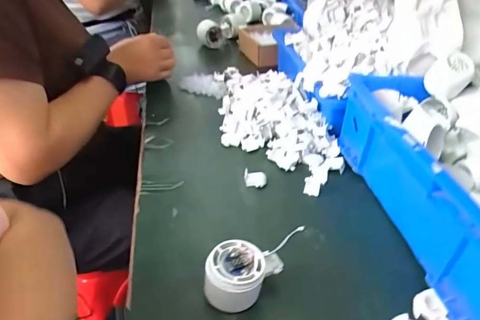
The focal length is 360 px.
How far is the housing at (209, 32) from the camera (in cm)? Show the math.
Edges: (209, 19), (210, 49)
True span ≈ 7.9 cm
Span in pixels = √((210 − 209)² + (49 − 19)²) = 30 px
Depth = focal length × true span / span in pixels = 360 × 7.9 / 30 = 94.8 cm
